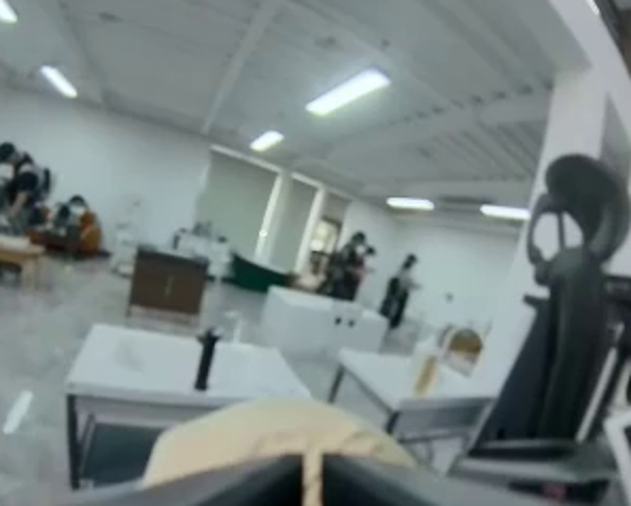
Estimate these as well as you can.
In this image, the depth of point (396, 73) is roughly 2.64 m.
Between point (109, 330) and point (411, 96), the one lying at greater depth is point (411, 96).
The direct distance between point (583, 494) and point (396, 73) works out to 3.10 m.
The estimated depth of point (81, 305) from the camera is 2.91 m.
